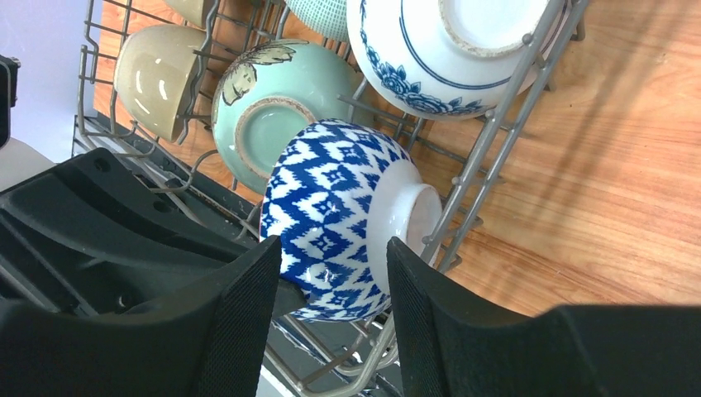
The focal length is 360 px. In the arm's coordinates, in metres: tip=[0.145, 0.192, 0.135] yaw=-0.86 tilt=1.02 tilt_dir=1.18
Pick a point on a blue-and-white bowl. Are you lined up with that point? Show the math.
Blue-and-white bowl: pixel (349, 198)
Spot straight below the gripper: (335, 242)
Gap right in the picture ≈ 0.004 m
Gap up in the picture ≈ 0.018 m
Picture right, in the arm's axes = (cos(yaw), sin(yaw)) = (cos(-0.86), sin(-0.86)) = (0.652, -0.758)
Picture up, in the arm's axes = (-sin(yaw), cos(yaw)) = (0.758, 0.652)
Move = gap right × picture right + gap up × picture up = 0.004 × (0.652, -0.758) + 0.018 × (0.758, 0.652) = (0.016, 0.009) m
Goal = tip + move = (0.145, 0.192) + (0.016, 0.009) = (0.161, 0.201) m
Length of the move = √(0.016² + 0.009²) = 0.018 m
Lined up (within 0.02 m)? 0.018 < 0.02, so yes
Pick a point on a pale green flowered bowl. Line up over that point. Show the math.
Pale green flowered bowl: pixel (283, 83)
Spot straight below the gripper: (335, 242)
Gap right in the picture ≈ -0.063 m
Gap up in the picture ≈ 0.086 m
Picture right, in the arm's axes = (cos(yaw), sin(yaw)) = (cos(-0.86), sin(-0.86)) = (0.652, -0.758)
Picture up, in the arm's axes = (-sin(yaw), cos(yaw)) = (0.758, 0.652)
Move = gap right × picture right + gap up × picture up = -0.063 × (0.652, -0.758) + 0.086 × (0.758, 0.652) = (0.024, 0.104) m
Goal = tip + move = (0.145, 0.192) + (0.024, 0.104) = (0.169, 0.296) m
Length of the move = √(0.024² + 0.104²) = 0.107 m
Lined up before the move (within 0.02 m)? 0.107 ≥ 0.02, so no
